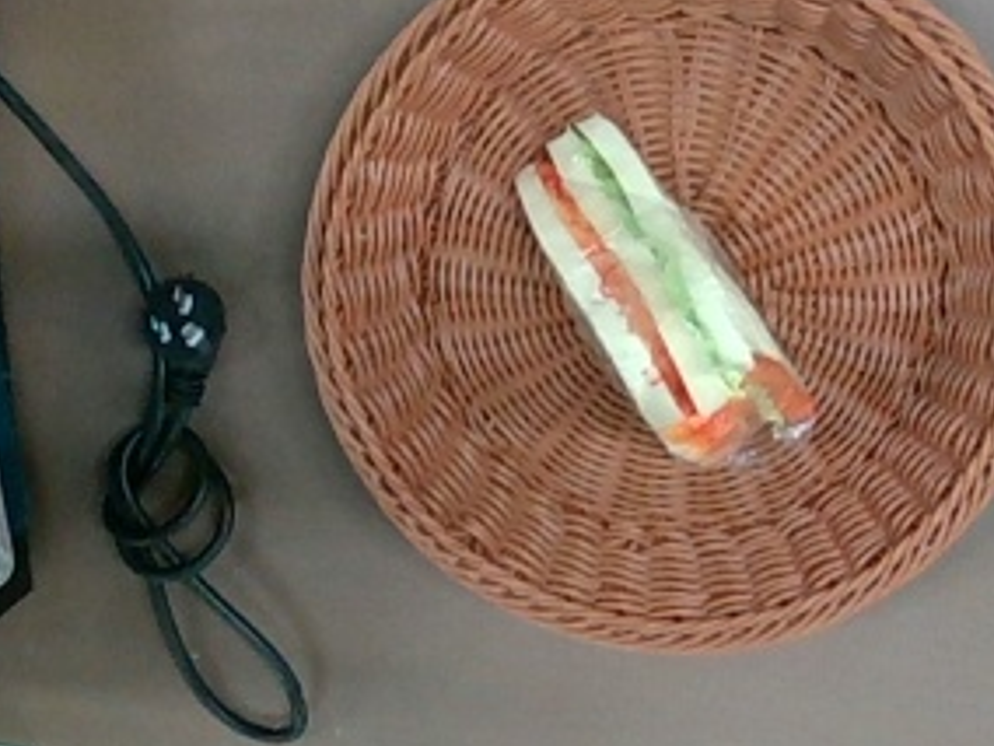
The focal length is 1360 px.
### how wide the sandwich at column 666, row 292 is? Answer in a sentence.
It measures about 0.053 meters.

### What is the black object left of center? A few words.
A knotted power cord with a plug

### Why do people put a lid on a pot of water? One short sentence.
A lid traps heat so the water boils faster.

### Determine whether the basket at column 481, row 446 or the sandwich at column 666, row 292 is closer to the camera. Tell me briefly.
Going with the sandwich.

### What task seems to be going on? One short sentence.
A wrapped sandwich seems to be being placed in or picked up from a woven basket.

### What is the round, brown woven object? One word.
Basket

